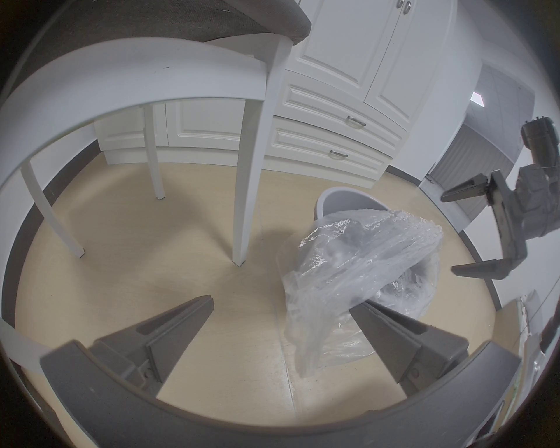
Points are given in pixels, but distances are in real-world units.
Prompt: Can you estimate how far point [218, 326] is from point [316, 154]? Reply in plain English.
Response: The distance from point [316, 154] to point [218, 326] is 0.764 m.

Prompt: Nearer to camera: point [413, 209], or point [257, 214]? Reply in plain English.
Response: Between point [413, 209] and point [257, 214], the one more in the foreground is point [257, 214].

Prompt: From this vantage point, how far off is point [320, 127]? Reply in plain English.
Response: Along the camera's viewing axis, point [320, 127] is 0.581 m out.

